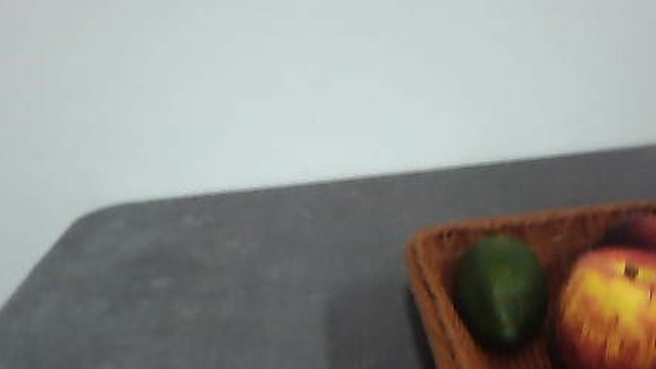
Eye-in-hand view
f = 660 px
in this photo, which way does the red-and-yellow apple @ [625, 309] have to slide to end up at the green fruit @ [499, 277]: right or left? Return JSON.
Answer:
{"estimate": "left"}
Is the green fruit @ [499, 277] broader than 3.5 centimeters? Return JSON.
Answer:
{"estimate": true}
